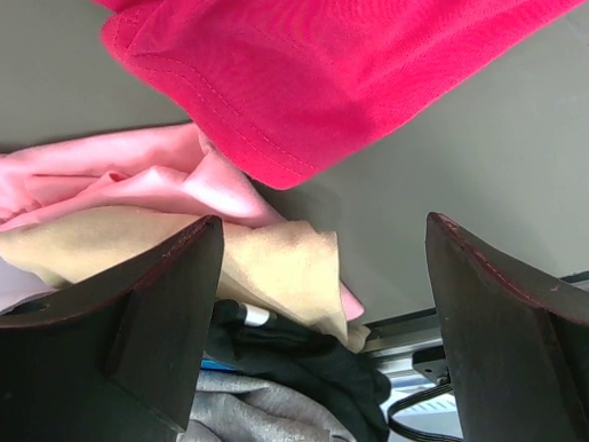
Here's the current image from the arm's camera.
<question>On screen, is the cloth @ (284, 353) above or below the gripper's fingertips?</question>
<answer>Below</answer>
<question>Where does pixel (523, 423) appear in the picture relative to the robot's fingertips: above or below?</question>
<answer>Below</answer>
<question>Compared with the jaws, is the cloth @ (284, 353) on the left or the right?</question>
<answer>Left</answer>
